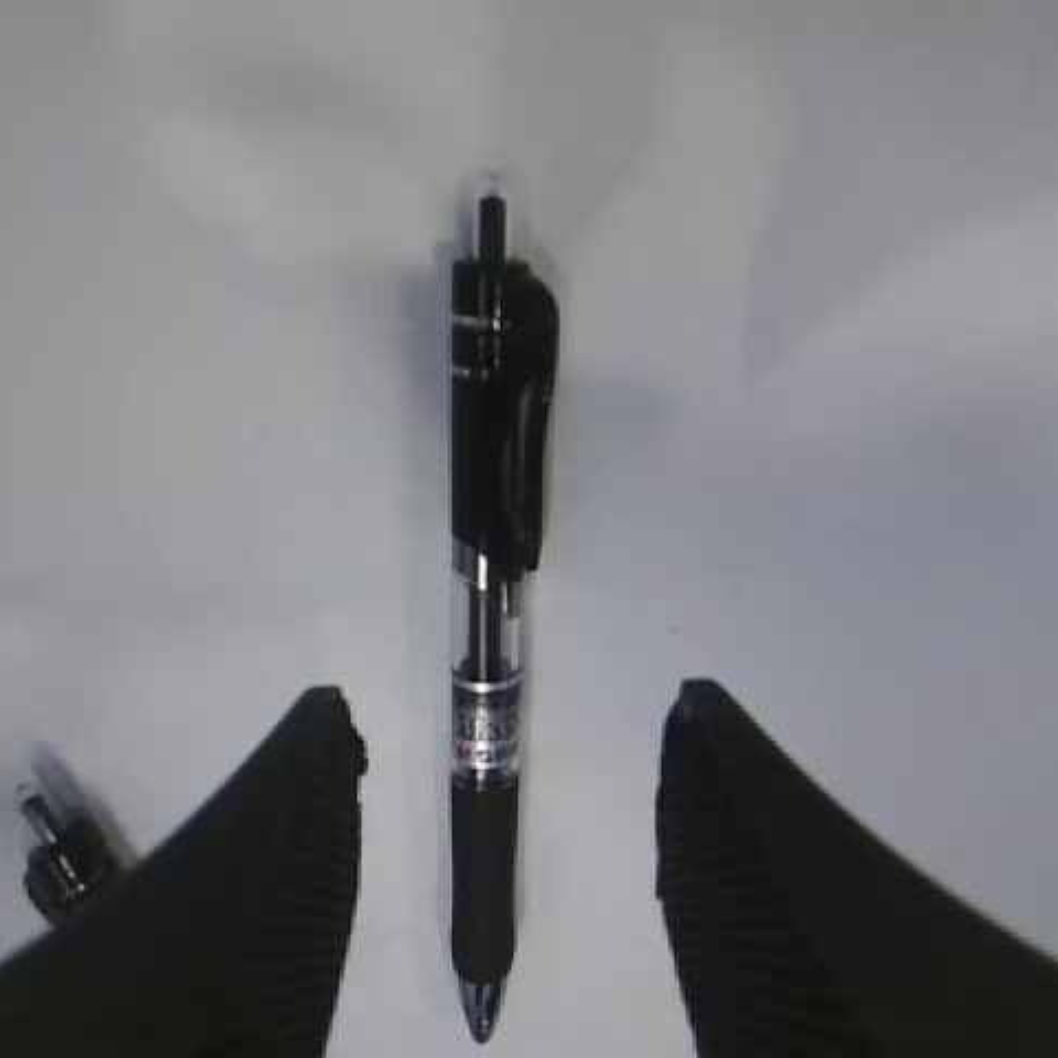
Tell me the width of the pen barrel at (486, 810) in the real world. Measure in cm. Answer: 1.0
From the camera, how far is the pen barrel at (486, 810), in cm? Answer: 18.0
